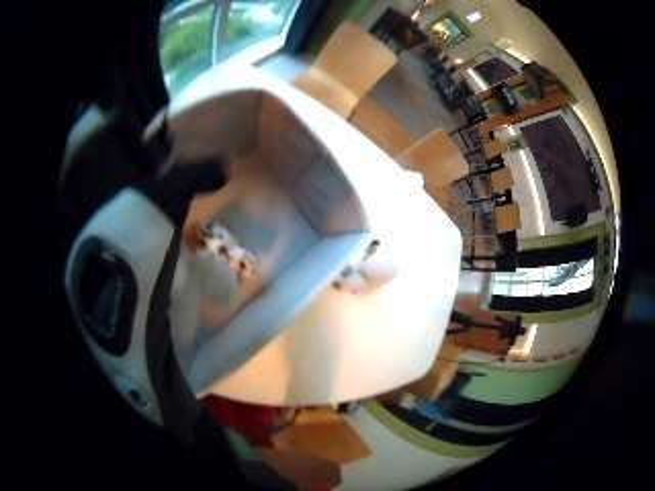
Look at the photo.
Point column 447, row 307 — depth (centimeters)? 54.3
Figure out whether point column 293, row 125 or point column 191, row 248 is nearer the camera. point column 293, row 125
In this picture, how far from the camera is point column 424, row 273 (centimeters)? 46.3
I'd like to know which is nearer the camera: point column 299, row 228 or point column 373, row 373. point column 299, row 228
